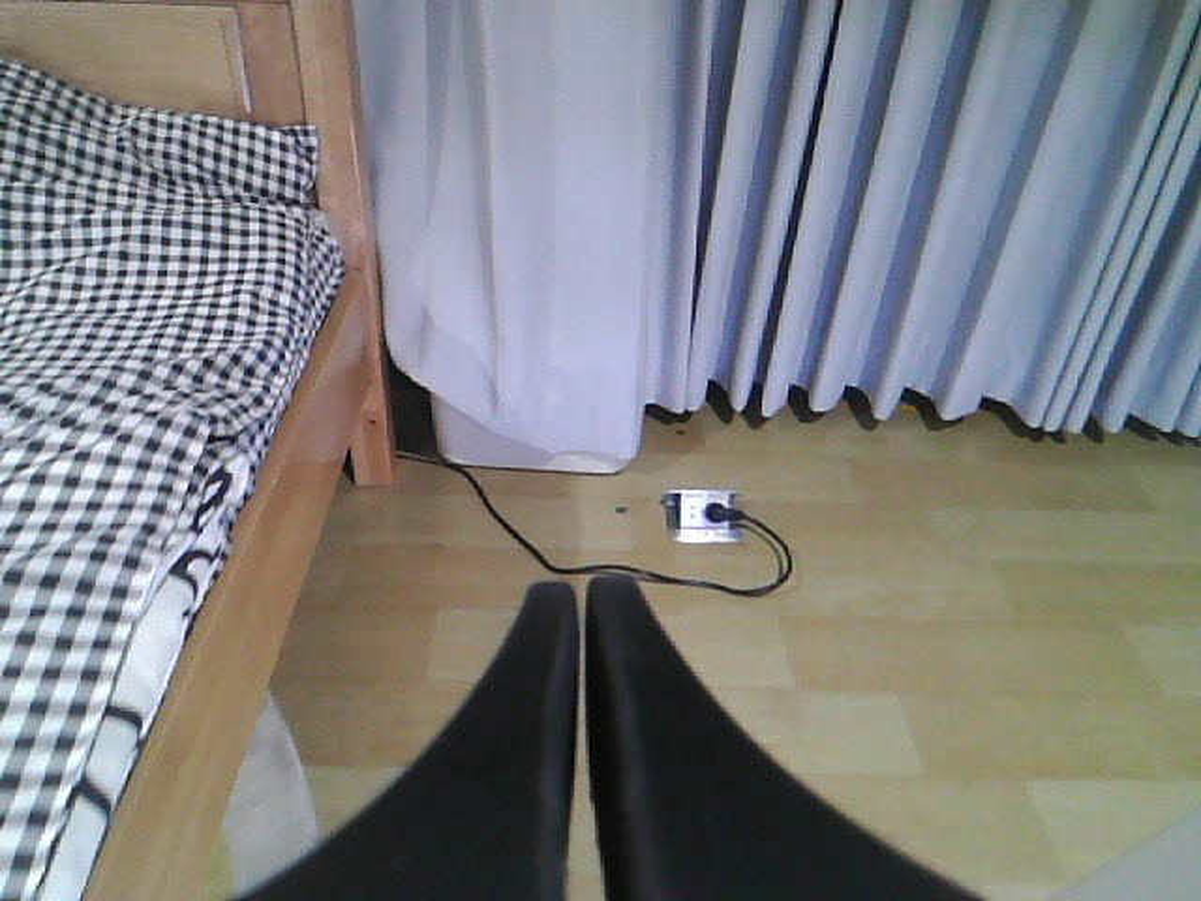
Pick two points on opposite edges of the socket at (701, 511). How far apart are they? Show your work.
Real size ~ 9.2 cm
Edges: (701, 488), (701, 543)
Apparent size = 543 - 488 = 55 px
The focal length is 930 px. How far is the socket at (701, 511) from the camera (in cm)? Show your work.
Depth = focal length * real size / apparent size = 930 * 9.2 / 55 = 155.6 cm
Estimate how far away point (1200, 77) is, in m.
1.38
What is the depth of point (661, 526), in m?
1.53
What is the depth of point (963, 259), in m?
1.60
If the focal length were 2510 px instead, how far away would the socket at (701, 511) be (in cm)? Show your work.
Depth = focal length * real size / apparent size = 2510 * 9.2 / 55 = 419.9 cm
